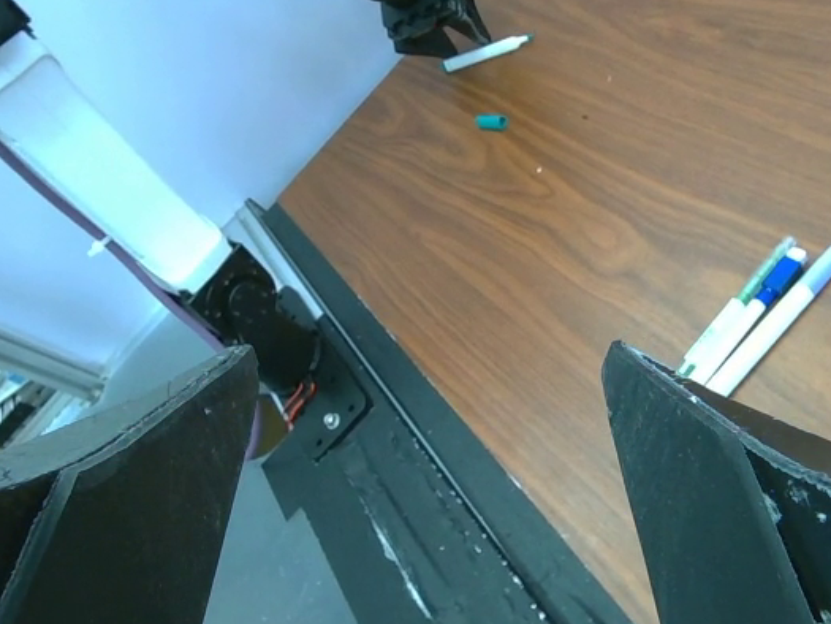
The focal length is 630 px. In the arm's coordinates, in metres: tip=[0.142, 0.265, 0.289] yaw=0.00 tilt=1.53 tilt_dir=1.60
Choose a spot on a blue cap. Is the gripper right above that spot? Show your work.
Blue cap: at (830, 262)
Spot straight below the gripper: (710, 569)
Gap right in the picture ≈ 0.110 m
Gap up in the picture ≈ 0.152 m
Picture right, in the arm's axes = (cos(yaw), sin(yaw)) = (cos(0.00), sin(0.00)) = (1.000, 0.000)
Picture up, in the arm's axes = (-sin(yaw), cos(yaw)) = (0.000, 1.000)
Move = gap right · picture right + gap up · picture up = 0.110 · (1.000, 0.000) + 0.152 · (0.000, 1.000) = (0.110, 0.152) m
Target = tip + move = (0.142, 0.265) + (0.110, 0.152) = (0.252, 0.417) m
Distance to move = √(0.110² + 0.152²) = 0.188 m
Lined up (within 0.02 m)? 0.188 ≥ 0.02, so no
